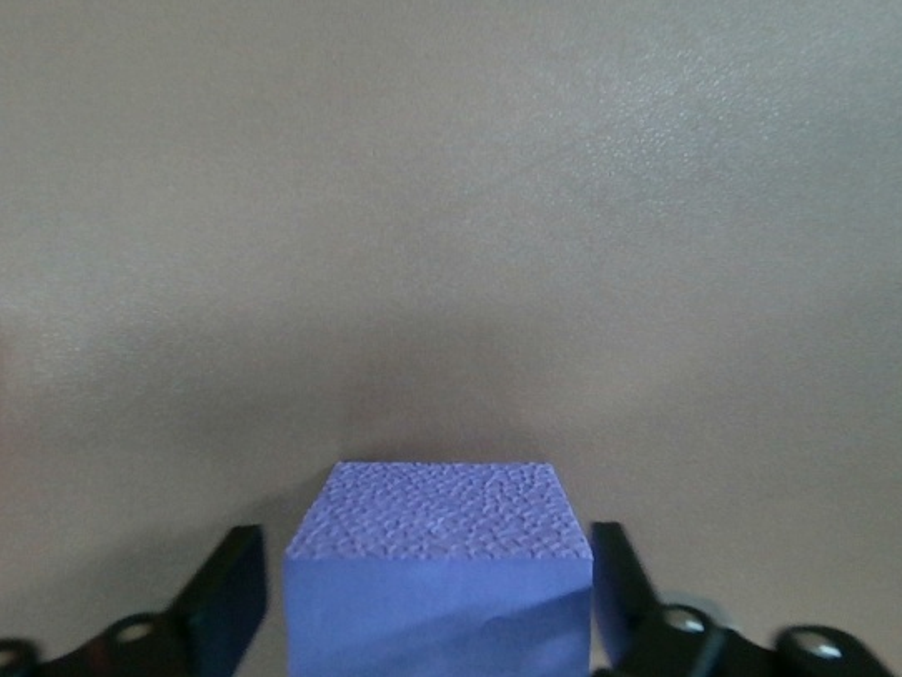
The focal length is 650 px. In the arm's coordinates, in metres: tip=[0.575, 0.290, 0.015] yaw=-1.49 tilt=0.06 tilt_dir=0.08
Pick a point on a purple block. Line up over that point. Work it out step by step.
Purple block: at (438, 579)
Spot straight below the gripper: (427, 543)
Error right in the image ≈ 0.004 m
Error up in the image ≈ 0.010 m, after correcting for the viewing angle (in raw pixels, the point is below the landing spot)
Image right, in the arm's axes = (cos(yaw), sin(yaw)) = (cos(-1.49), sin(-1.49)) = (0.081, -0.997)
Image up, in the arm's axes = (-sin(yaw), cos(yaw)) = (0.997, 0.081)
Move = error right × image right + error up × image up = 0.004 × (0.081, -0.997) + 0.010 × (0.997, 0.081) = (0.010, -0.003) m
Goal = tip + move = (0.575, 0.290) + (0.010, -0.003) = (0.585, 0.287) m
Distance to move = √(0.010² + (-0.003)²) = 0.010 m
Already lined up (within 0.02 m)? 0.010 < 0.02, so yes
